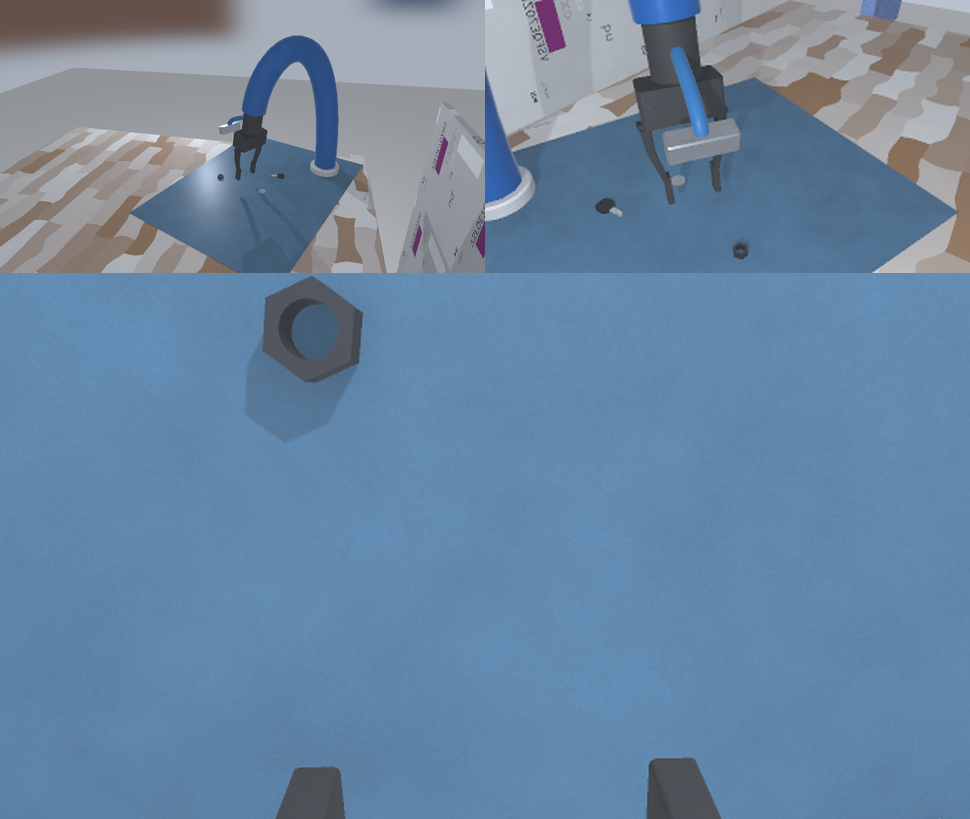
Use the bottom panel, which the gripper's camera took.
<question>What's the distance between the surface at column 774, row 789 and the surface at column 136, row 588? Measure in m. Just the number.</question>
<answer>0.139</answer>
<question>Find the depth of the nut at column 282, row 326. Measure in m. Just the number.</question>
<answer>0.139</answer>
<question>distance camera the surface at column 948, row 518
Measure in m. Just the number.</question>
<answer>0.148</answer>
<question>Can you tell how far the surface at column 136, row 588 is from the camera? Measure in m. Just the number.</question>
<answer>0.156</answer>
